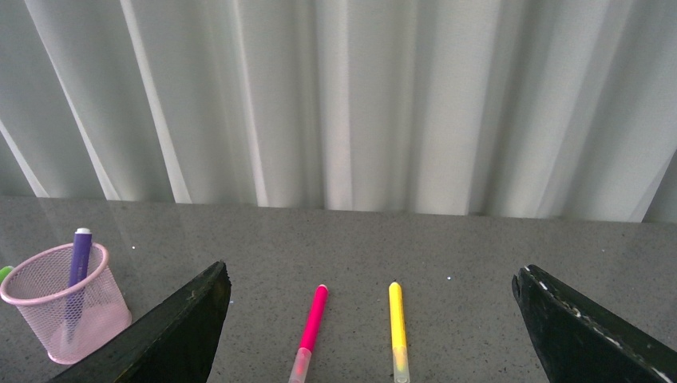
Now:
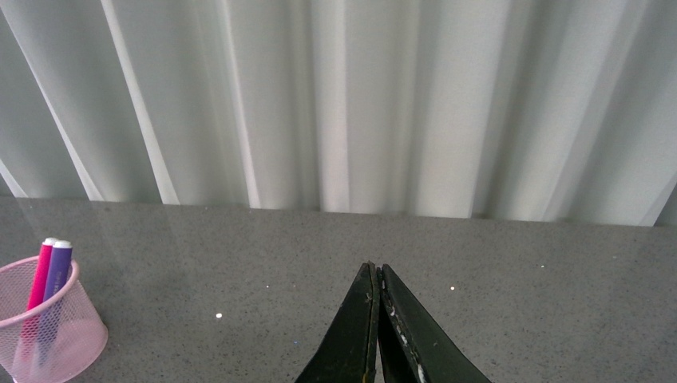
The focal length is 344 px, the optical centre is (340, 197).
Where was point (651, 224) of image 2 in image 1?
[639, 220]
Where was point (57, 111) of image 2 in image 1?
[80, 115]
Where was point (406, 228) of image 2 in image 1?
[406, 224]
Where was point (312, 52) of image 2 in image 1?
[317, 59]
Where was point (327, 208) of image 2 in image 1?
[331, 206]
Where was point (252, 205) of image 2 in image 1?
[260, 204]
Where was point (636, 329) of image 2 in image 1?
[620, 314]
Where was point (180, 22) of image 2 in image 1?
[196, 33]
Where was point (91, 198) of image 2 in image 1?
[108, 197]
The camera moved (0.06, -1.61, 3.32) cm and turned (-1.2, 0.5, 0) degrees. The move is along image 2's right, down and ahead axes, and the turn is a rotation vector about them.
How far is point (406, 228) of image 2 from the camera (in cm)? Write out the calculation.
Same point in image 1: (406, 224)
Lens distortion: small
Corrected for the turn = (406, 224) rotated by (1.2, -0.5, 0) degrees = (403, 217)
Parallax in y = 217 - 228 = -11 px
Pixels from centre = 217 - 197 = 20 px
Depth = (focal length * move down - pixels from centre * move ahead) / parallax = (344 * (-1.61) - 20 * 3.32) / (-11) = (-553.84 - 66.4) / (-11) = -620.24 / (-11) = 56.4 cm
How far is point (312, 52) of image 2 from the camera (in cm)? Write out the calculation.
Same point in image 1: (317, 59)
Lens distortion: small
Corrected for the turn = (317, 59) rotated by (1.2, -0.5, 0) degrees = (314, 50)
Parallax in x = 314 - 312 = 2 px, too small to triangulate
Depth by eye ~ 50.0 cm
